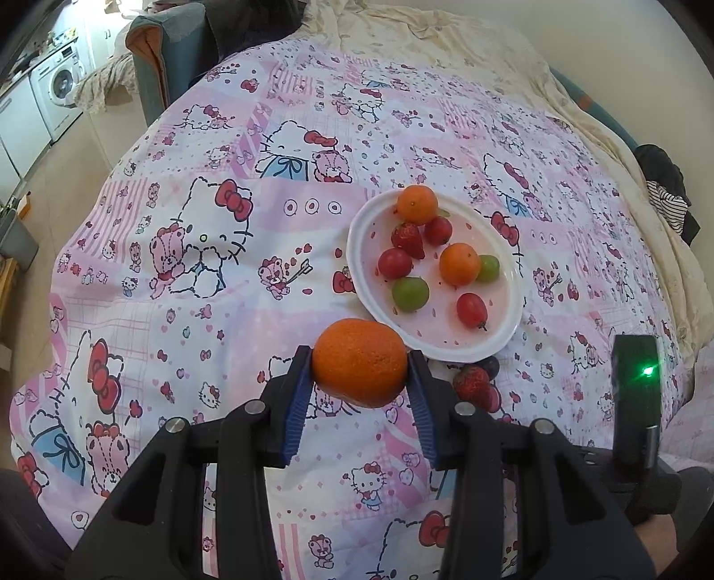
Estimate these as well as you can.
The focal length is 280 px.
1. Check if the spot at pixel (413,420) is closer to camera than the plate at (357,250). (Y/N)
Y
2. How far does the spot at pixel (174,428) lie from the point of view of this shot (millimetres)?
Estimated at 60 mm.
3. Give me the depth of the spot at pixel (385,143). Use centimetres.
Estimated at 35.2 cm.
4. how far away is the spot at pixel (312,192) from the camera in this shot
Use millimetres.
Estimated at 272 mm.
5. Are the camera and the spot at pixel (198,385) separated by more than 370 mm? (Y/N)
N
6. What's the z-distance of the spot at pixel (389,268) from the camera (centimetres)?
25.1 cm, roughly.
